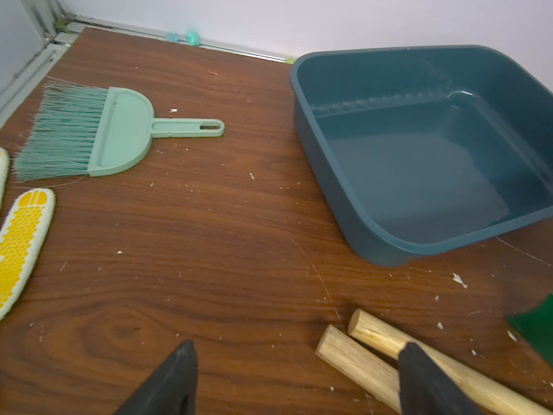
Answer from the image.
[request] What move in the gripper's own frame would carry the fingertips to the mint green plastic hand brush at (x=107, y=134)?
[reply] Left: 20.1 centimeters / up: 0.7 centimeters / forward: 22.8 centimeters
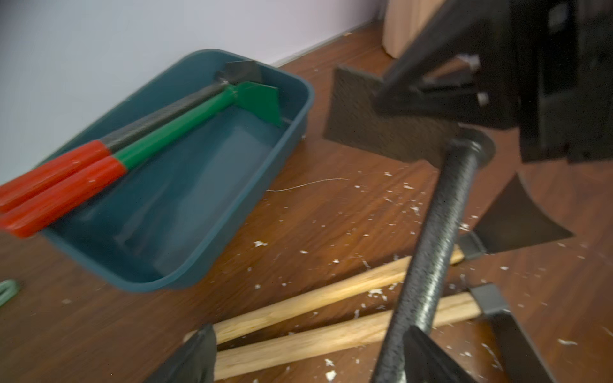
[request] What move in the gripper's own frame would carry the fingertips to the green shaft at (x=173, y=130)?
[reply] Left: 19.4 centimeters / up: 4.2 centimeters / forward: 26.6 centimeters
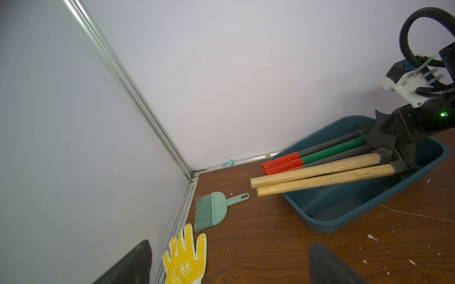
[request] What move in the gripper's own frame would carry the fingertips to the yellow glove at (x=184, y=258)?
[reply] Left: 11.9 centimeters / down: 34.7 centimeters / forward: 20.8 centimeters
